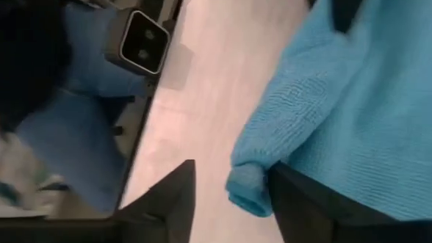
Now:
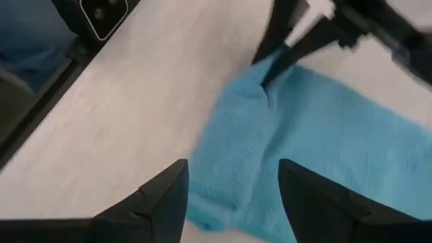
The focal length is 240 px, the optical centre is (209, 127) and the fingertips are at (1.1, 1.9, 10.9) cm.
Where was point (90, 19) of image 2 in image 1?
[138, 63]
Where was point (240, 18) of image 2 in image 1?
out of view
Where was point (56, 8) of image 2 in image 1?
[119, 66]
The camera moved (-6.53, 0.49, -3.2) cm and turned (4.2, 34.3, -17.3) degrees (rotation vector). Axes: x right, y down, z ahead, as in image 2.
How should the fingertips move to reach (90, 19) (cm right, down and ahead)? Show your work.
Same point in image 1: (138, 63)
Lens distortion: small
With the camera's turn undone = (138, 63) rotated by (-4.2, -34.3, 17.3) degrees = (-39, 4)
Disparity in x = -39 − 90 = -129 px
Pixels from centre = -39 − 209 = -248 px
Depth = (focal length × move right − pixels from centre × move ahead) ÷ disparity = (240 × (-6.53) − (-248) × (-3.2)) ÷ (-129) = (-1567.2 − 793.6) ÷ (-129) = -2360.8 ÷ (-129) = 18.3 cm
Right of the camera ≈ -9.2 cm
Down from the camera ≈ -8.4 cm
Offset = (right, down, depth) − fingertips = (-9.2, -8.4, 18.3) − (1.1, 1.9, 10.9) = (-10.3, -10.3, 7.4) cm
Would closing now pinch that exact spot? no
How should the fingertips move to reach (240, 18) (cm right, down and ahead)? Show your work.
Same point in image 1: out of view, so can't triangulate
Depth ≈ 23.7 cm
Right of the camera = (x − centre x) × depth ÷ focal length = (240 − 209) × 23.7 ÷ 240 = 3.1 cm
Down from the camera = (y − centre y) × depth ÷ focal length = (18 − 127) × 23.7 ÷ 240 = -10.8 cm
Offset = (right, down, depth) − fingertips = (3.1, -10.8, 23.7) − (1.1, 1.9, 10.9) = (2.0, -12.7, 12.8) cm
Would closing now pinch that exact spot? no
